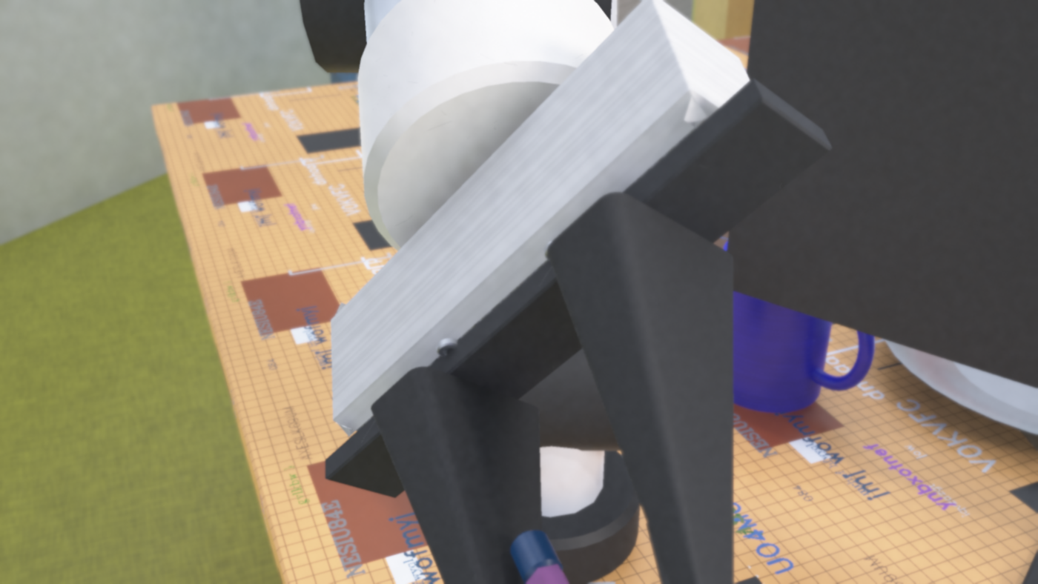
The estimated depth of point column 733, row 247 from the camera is 22.7 inches.
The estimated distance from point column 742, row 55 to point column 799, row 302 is 38.9 inches.
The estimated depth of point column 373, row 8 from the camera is 10.0 inches.
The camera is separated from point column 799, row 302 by 22.2 inches.
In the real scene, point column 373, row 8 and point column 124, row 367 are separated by 80.8 inches, point to point.
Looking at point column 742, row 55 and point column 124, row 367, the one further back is point column 124, row 367.
